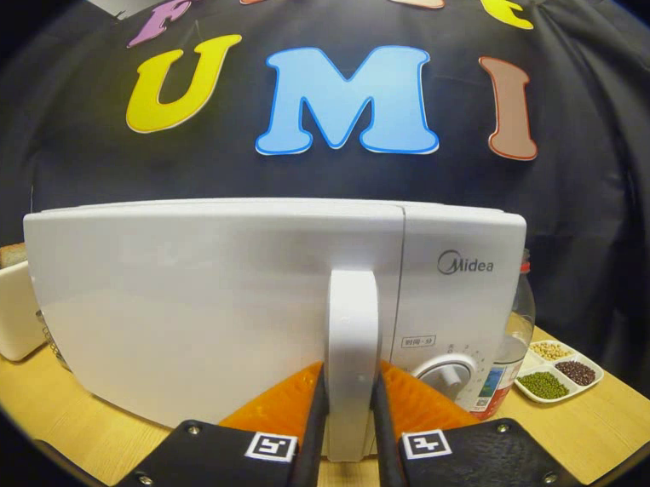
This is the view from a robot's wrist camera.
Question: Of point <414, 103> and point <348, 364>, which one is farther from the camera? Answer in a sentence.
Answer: Point <414, 103> lies farther out.

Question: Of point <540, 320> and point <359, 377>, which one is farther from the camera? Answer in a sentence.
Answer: Point <540, 320> lies farther out.

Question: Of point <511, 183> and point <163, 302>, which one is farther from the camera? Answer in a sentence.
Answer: Point <511, 183> lies farther out.

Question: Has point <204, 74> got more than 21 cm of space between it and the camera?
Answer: Yes

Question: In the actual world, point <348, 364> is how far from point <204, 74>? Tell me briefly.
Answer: Looks like 63.2 cm.

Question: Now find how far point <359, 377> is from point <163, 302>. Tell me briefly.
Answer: About 10.6 cm, straight-line.

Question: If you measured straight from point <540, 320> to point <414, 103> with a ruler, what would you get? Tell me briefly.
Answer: roughly 60.0 cm

